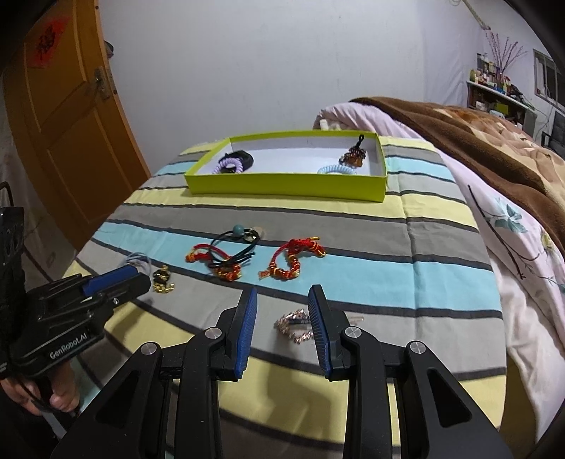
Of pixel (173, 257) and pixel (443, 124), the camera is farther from pixel (443, 124).
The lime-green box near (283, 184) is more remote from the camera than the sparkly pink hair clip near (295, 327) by 10.6 centimeters.
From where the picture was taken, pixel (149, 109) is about 95.4 centimeters away.
